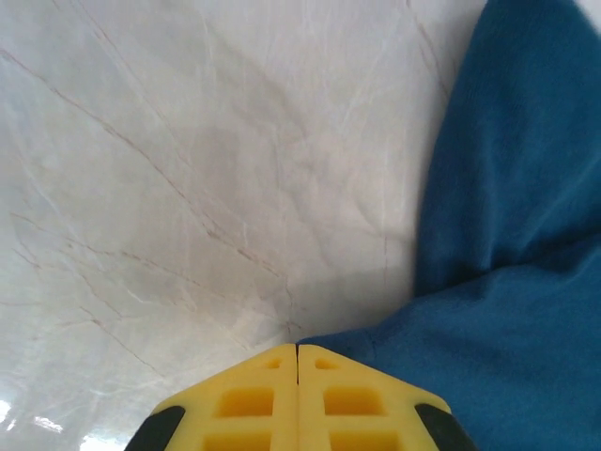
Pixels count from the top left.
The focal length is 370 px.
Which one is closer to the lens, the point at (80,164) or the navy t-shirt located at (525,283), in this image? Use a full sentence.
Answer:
Between the navy t-shirt located at (525,283) and the point at (80,164), the nearer to the camera turns out to be the point at (80,164).
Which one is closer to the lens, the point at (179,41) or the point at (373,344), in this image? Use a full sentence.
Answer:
Between the point at (373,344) and the point at (179,41), the nearer to the camera turns out to be the point at (179,41).
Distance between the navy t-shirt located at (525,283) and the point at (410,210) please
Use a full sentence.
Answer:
The vector from the navy t-shirt located at (525,283) to the point at (410,210) has a length of 45 millimeters.
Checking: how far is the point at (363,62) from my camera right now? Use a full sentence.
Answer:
Measured from the camera, the point at (363,62) is 107 millimeters away.
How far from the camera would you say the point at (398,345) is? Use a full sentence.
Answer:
The distance between the lens and the point at (398,345) is 116 millimeters.
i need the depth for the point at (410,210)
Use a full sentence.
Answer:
From where the picture was taken, the point at (410,210) is about 118 millimeters away.
